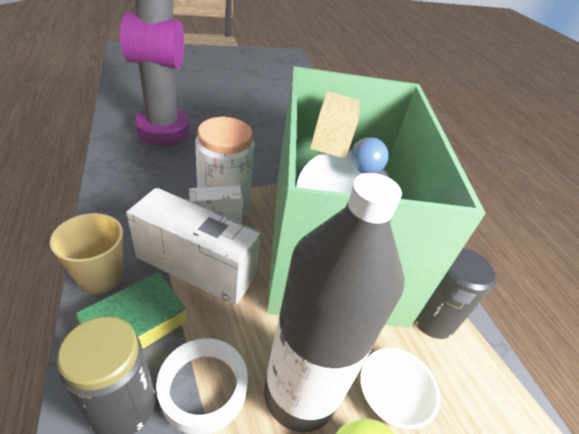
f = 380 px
Along the viewing direction, how far away is the bottle seen at (334, 306)?
26.0 centimetres.
Along the viewing direction, how far away is the can seen at (456, 295)?
46.1 centimetres.
Along the viewing direction, how far away is the bowl seen at (400, 388)?
46.6 centimetres.
Along the viewing direction, how far away is the point at (145, 219)?
49.1 centimetres.
Along the viewing direction, how far away is the point at (563, 413)?
118.2 centimetres.
Along the viewing direction, how far away is the point at (180, 352)?
44.2 centimetres.
